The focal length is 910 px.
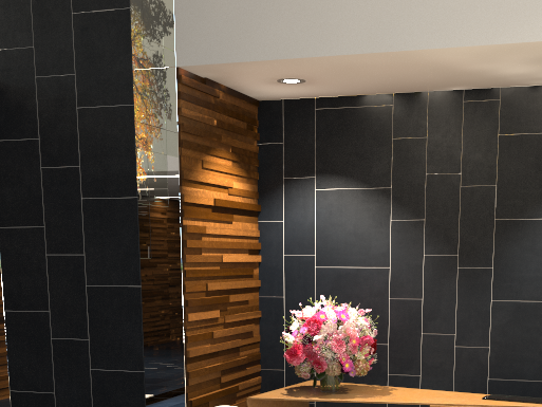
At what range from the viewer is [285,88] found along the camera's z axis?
6723 mm

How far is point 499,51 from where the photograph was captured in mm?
5514

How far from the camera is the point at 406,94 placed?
269 inches

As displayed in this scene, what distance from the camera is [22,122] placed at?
6422 millimetres

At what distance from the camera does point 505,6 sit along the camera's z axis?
17.5 ft

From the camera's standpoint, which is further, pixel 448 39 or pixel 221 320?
pixel 221 320

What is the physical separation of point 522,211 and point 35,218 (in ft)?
10.9

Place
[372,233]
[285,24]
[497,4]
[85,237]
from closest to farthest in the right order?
[497,4]
[285,24]
[85,237]
[372,233]

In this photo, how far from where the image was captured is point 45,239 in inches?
249

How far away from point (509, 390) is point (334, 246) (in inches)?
66.2

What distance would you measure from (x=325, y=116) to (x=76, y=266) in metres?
2.13

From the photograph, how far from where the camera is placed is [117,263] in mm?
6136

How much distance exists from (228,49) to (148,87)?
1.88 ft

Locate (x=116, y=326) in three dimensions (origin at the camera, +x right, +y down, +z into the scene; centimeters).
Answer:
(-103, 80, 612)

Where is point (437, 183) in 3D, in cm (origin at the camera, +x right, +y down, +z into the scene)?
(119, -14, 671)

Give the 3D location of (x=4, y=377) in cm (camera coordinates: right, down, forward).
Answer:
(-188, 120, 642)

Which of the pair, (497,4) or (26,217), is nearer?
(497,4)

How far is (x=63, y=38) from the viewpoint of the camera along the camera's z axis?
6.33 m

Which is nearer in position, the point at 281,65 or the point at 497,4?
the point at 497,4

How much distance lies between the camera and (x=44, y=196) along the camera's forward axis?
20.8 ft

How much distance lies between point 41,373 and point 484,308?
10.4 feet

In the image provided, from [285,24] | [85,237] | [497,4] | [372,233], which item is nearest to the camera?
[497,4]

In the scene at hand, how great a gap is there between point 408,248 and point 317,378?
1255mm
